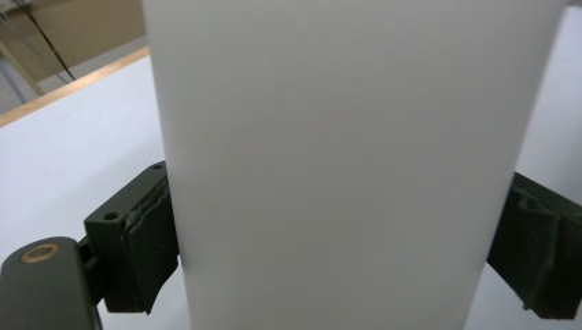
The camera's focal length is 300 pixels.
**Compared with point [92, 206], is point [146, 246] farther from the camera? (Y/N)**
N

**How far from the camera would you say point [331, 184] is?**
5cm

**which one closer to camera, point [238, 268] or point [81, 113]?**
point [238, 268]

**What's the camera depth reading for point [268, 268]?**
6cm

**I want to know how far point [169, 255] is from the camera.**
8cm

